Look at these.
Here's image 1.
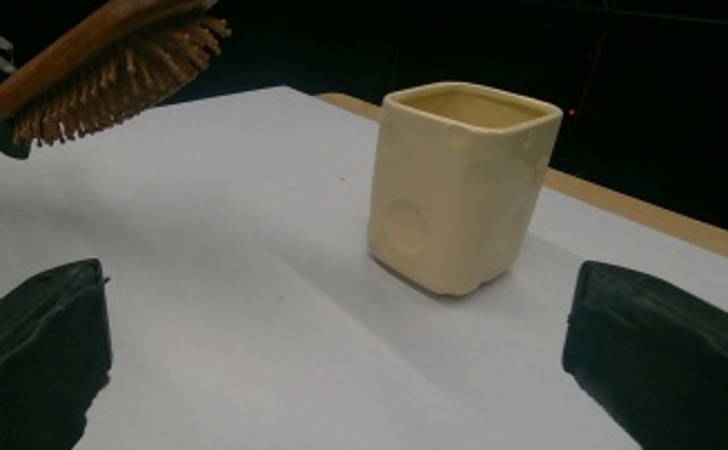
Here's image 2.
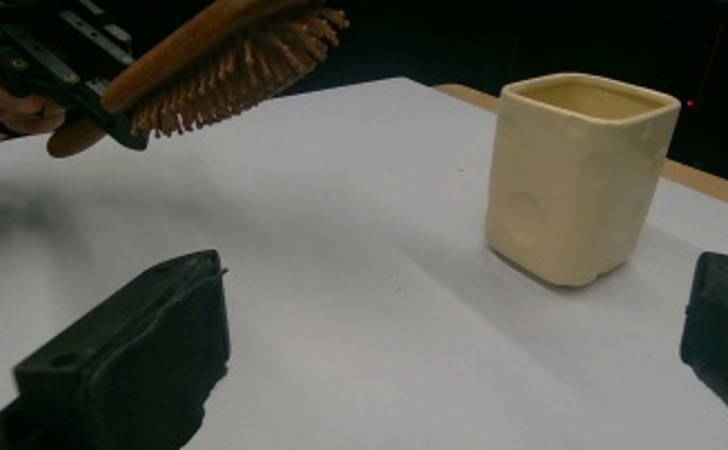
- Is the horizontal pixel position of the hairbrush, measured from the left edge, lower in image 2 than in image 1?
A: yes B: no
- B
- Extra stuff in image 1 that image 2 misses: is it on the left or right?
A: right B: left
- A
